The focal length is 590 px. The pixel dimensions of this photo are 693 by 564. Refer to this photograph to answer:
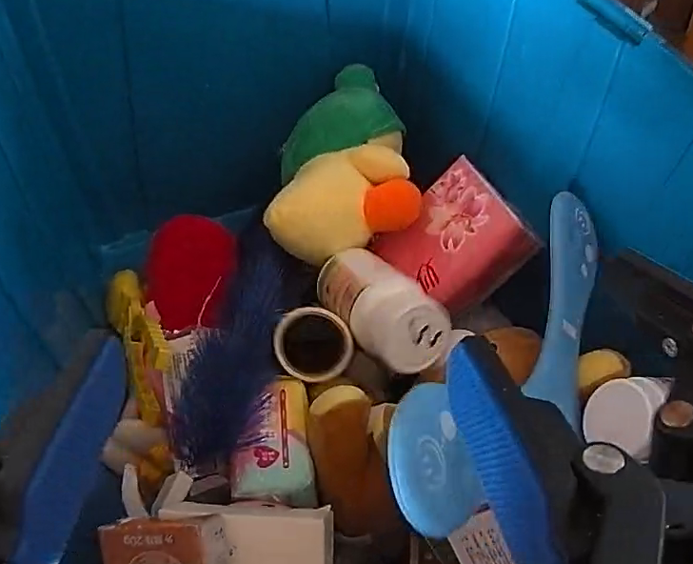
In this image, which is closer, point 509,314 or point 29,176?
point 29,176

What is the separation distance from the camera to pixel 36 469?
71 mm

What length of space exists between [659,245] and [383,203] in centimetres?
18.8

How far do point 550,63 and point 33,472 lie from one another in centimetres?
38.1

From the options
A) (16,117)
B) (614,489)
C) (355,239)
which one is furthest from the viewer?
(355,239)

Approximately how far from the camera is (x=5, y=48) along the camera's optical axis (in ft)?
1.08

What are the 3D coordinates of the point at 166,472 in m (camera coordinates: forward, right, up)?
(0.312, -0.099, -0.111)

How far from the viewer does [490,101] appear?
0.42 metres

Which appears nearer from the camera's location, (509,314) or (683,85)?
(683,85)

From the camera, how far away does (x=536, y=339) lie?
34.8 centimetres

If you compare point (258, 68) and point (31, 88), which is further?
point (258, 68)

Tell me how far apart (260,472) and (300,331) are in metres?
0.09

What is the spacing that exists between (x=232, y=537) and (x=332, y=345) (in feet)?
0.49

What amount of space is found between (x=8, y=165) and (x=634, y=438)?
1.215 ft

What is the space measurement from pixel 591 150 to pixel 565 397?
6.35 inches

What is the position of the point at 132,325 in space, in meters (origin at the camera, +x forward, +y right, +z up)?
(0.404, -0.153, -0.034)

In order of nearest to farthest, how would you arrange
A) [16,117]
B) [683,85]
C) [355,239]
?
[683,85], [16,117], [355,239]

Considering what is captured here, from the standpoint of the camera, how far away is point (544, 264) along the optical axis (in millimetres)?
405

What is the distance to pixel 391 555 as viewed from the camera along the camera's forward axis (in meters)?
0.32

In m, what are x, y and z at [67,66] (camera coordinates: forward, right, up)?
(0.388, -0.212, 0.161)

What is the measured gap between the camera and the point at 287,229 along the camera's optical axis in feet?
1.31

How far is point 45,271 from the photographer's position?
0.32 m

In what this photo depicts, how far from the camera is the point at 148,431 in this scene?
32.8 cm
